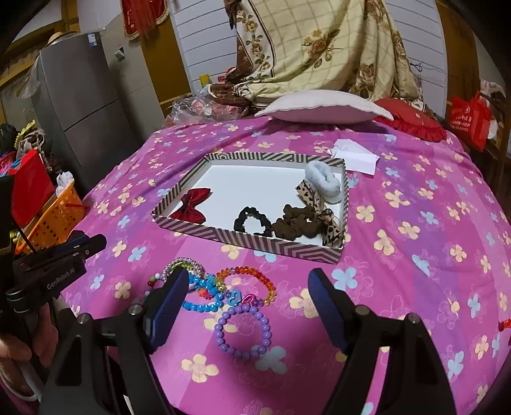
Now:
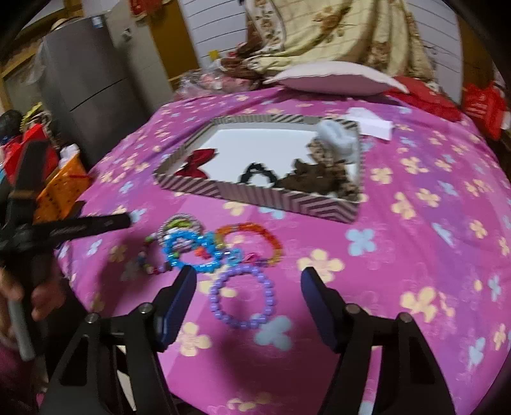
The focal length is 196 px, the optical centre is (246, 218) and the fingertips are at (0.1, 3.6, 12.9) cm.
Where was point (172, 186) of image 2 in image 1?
[170, 227]
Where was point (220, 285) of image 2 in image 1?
[223, 322]
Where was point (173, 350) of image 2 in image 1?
[185, 378]
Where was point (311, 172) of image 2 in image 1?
[300, 217]
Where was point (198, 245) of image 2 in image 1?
[201, 287]
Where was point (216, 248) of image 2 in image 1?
[217, 290]
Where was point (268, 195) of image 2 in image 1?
[262, 242]
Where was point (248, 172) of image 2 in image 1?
[243, 215]
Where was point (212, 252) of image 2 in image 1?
[214, 294]
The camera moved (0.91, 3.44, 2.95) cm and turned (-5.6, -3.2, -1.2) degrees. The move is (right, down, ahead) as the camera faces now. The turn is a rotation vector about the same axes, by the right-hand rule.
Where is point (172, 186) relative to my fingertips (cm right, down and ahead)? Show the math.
In image 1: (170, 227)
Lens distortion: too large to triangulate
Estimated depth ~ 31.6 cm
Right of the camera ~ -12.7 cm
Down from the camera ~ -5.4 cm
Offset = (right, down, depth) - fingertips = (-12.7, -5.4, 31.6) - (0.1, 3.6, 12.9) = (-12.8, -9.0, 18.7) cm
If I closed now, would that point be between the fingertips? no
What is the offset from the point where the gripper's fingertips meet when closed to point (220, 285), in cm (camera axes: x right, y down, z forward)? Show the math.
In image 1: (223, 322)
Lens distortion: too large to triangulate
Estimated depth ~ 19.4 cm
Right of the camera ~ -2.7 cm
Down from the camera ~ 7.0 cm
Offset = (right, down, depth) - fingertips = (-2.7, 7.0, 19.4) - (0.1, 3.6, 12.9) = (-2.8, 3.4, 6.5) cm
If I closed now, would that point be between the fingertips? no
